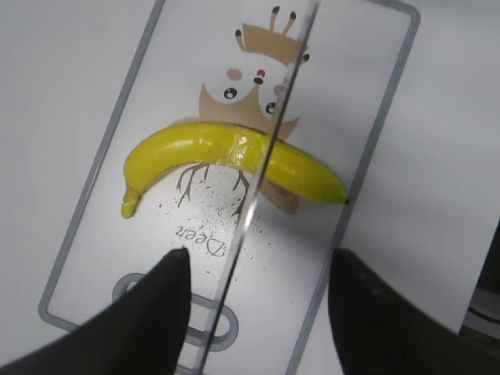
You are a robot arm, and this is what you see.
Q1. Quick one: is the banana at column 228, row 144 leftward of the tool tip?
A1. yes

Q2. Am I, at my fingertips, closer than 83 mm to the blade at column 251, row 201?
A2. no

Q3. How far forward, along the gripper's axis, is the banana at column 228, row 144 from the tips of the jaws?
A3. 7.3 in

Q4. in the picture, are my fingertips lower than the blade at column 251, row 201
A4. yes

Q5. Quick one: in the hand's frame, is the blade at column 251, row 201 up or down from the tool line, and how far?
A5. 2.4 in down

